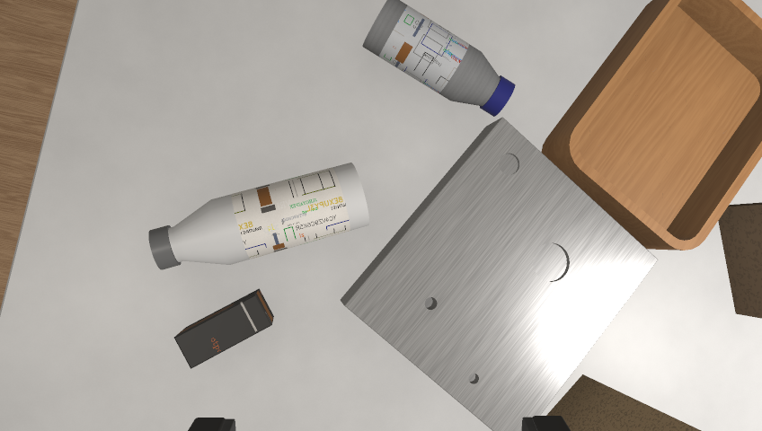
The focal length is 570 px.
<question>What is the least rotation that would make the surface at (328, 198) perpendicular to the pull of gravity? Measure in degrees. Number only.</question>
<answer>4</answer>
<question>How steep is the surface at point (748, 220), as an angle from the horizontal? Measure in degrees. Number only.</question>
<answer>90</answer>
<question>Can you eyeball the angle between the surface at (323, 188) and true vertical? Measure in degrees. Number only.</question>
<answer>65</answer>
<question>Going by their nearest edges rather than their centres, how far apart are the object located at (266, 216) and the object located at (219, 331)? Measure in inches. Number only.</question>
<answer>1</answer>
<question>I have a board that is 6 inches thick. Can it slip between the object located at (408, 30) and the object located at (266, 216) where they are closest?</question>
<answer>nope</answer>
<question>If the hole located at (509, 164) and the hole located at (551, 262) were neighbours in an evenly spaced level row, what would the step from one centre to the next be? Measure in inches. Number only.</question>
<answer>3</answer>
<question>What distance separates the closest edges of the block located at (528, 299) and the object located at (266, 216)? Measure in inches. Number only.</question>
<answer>1</answer>
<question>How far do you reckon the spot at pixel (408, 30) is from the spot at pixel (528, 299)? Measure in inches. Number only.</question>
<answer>9</answer>
